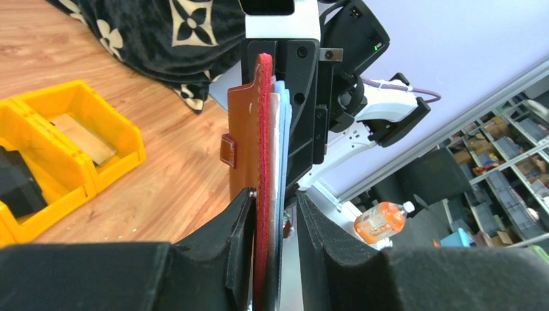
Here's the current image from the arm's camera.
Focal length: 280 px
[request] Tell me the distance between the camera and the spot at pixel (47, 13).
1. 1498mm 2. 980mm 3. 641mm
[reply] 3.
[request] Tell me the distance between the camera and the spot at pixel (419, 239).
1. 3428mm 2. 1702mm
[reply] 1.
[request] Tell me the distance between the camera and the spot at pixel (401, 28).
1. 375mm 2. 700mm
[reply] 2.
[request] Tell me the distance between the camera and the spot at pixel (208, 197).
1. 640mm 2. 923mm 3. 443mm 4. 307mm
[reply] 1.
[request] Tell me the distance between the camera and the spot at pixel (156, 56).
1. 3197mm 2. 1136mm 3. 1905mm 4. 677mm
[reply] 4.
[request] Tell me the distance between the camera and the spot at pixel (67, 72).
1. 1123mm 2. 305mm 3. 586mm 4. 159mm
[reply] 3.
